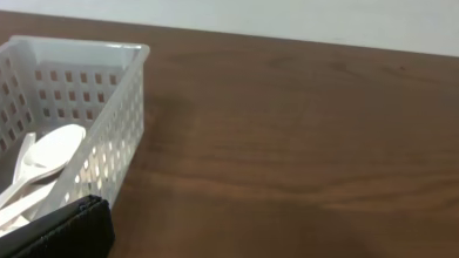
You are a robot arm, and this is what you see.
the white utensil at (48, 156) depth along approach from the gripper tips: 150 millimetres
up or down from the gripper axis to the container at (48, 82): down
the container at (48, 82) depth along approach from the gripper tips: 210 millimetres
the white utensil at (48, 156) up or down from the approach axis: down
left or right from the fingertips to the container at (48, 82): left
